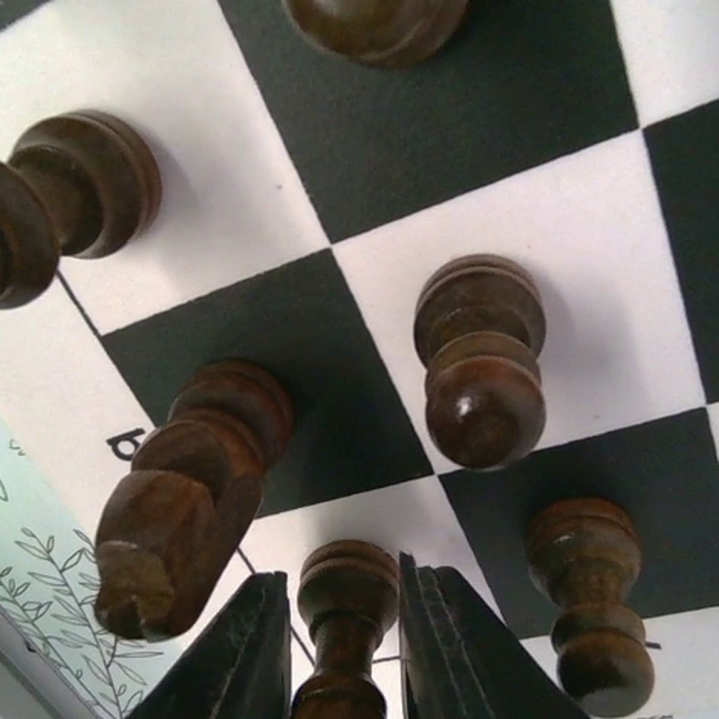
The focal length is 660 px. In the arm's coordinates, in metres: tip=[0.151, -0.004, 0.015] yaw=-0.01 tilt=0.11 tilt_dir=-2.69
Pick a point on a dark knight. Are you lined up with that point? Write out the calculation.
Dark knight: at (182, 497)
Going straight down, the gripper lands at: (357, 606)
Offset right in the image ≈ -0.016 m
Offset up in the image ≈ 0.032 m
Image right, in the arm's axes = (cos(yaw), sin(yaw)) = (cos(-0.01), sin(-0.01)) = (1.000, -0.010)
Image up, in the arm's axes = (-sin(yaw), cos(yaw)) = (0.010, 1.000)
Move = offset right × image right + offset up × image up = -0.016 × (1.000, -0.010) + 0.032 × (0.010, 1.000) = (-0.016, 0.032) m
Target = tip + move = (0.151, -0.004) + (-0.016, 0.032) = (0.135, 0.028) m
Length of the move = √((-0.016)² + 0.032²) = 0.036 m
Lined up (within 0.02 m)? 0.036 ≥ 0.02, so no
